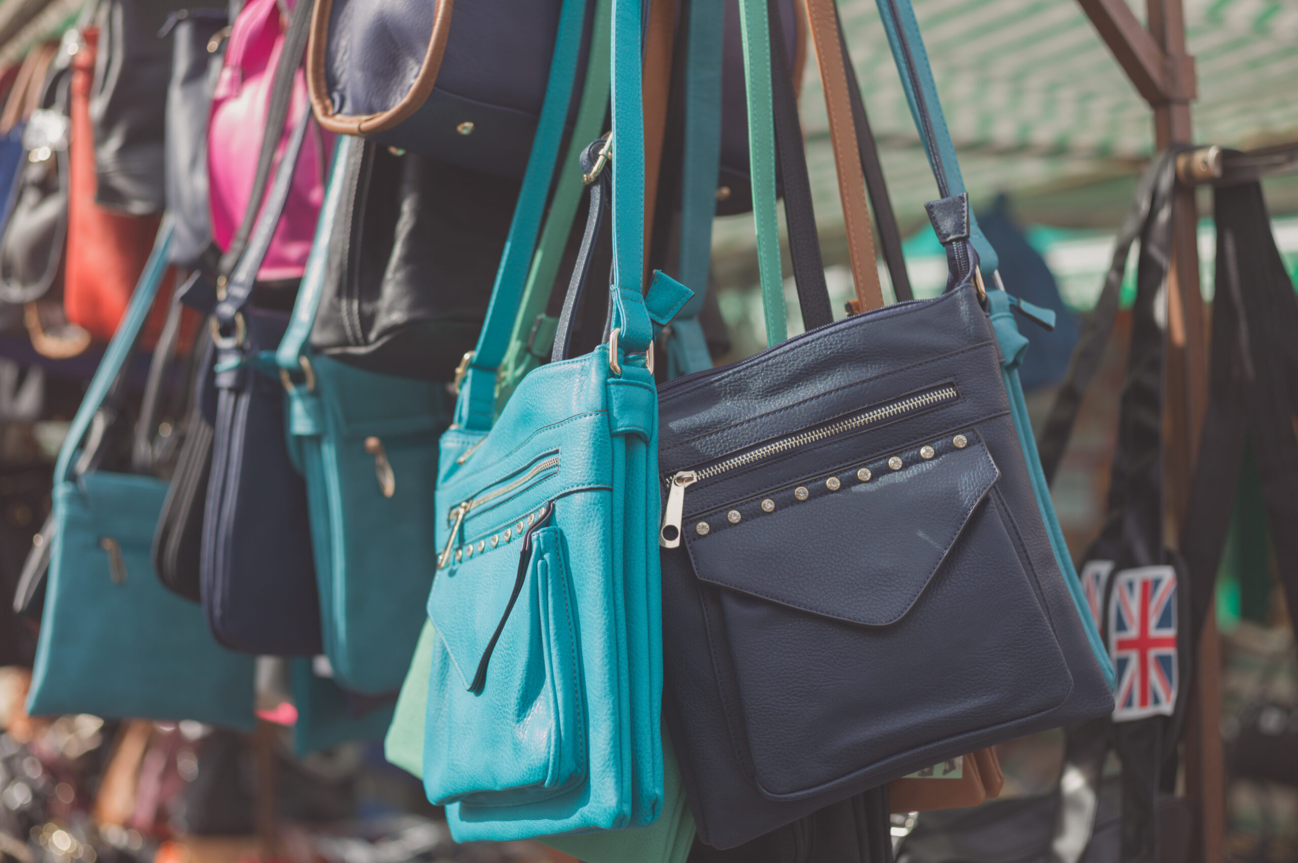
### 0.1 m of clearance, enough for the front pocket near (874, 614)? Format: JSON
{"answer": false}

### Please tell me how long the orange handbag near (103, 230) is. Report lengths in meters. Format: JSON
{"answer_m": 0.309}

### What distance is the front pocket near (874, 614) from the camera at in meters? Format: JSON
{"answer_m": 0.656}

### Tell me which of the black handbag near (410, 264) and the orange handbag near (103, 230) sits nearer to the lens. Format: JSON
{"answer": "black handbag"}

